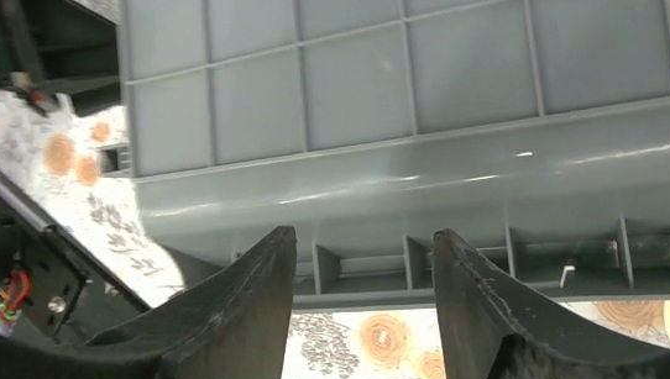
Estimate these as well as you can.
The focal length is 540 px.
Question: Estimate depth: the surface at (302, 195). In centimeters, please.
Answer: 24.8 centimeters

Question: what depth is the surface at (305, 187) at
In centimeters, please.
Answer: 24.6 centimeters

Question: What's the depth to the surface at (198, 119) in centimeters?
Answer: 26.8 centimeters

